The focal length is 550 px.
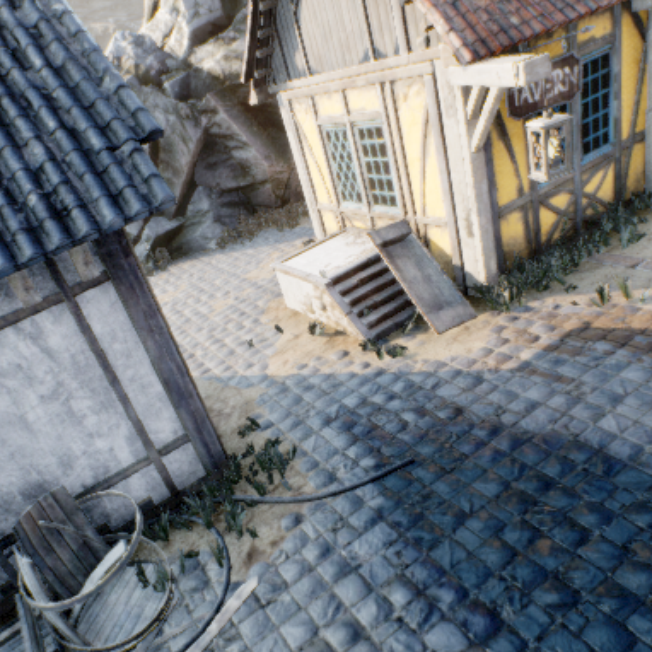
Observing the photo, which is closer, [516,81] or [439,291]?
[516,81]

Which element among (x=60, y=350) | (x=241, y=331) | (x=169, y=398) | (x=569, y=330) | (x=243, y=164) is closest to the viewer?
(x=60, y=350)

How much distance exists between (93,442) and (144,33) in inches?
543

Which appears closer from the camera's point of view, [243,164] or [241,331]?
[241,331]

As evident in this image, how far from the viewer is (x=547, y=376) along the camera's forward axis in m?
5.83

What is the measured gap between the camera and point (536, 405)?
547cm

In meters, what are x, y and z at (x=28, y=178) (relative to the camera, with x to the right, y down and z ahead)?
(-1.97, -0.96, 3.53)

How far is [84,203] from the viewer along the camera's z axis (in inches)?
142

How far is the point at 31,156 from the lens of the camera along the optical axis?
144 inches

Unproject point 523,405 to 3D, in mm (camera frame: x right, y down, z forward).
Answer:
(1923, 805, 5520)

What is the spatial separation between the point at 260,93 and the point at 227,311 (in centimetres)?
380

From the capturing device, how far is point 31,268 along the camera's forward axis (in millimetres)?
4213

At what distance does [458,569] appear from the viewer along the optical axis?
4067mm

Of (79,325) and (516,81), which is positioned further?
(516,81)

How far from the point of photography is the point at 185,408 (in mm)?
5210

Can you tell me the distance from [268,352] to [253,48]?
16.1 feet

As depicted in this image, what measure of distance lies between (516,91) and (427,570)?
521 cm

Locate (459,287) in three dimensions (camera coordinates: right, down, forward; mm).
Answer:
(1839, -506, 7866)

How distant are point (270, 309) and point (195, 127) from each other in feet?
21.5

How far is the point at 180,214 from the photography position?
546 inches

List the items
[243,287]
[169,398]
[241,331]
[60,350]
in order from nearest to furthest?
[60,350]
[169,398]
[241,331]
[243,287]

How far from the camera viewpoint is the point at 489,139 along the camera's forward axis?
6.89m

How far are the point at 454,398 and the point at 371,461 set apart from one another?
3.96ft
